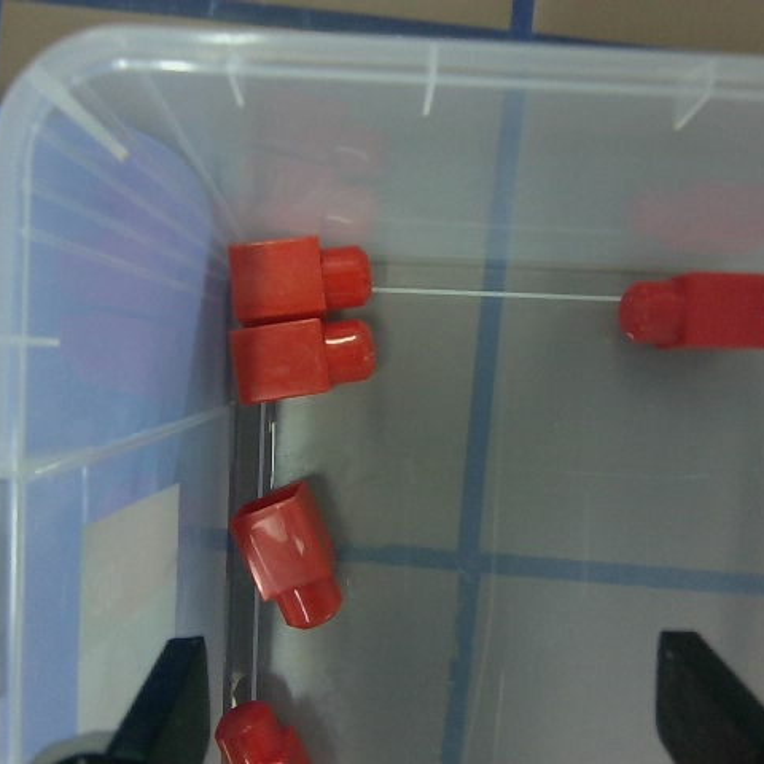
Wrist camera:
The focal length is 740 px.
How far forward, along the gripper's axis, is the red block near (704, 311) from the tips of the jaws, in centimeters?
The red block near (704, 311): 15.1 cm.
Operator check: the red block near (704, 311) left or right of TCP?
Right, I think.
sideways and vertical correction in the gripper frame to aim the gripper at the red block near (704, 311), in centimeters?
It's 12.3 cm right and 7.1 cm up.
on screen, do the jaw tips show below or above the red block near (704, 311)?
The jaw tips appear below the red block near (704, 311) in the shot.
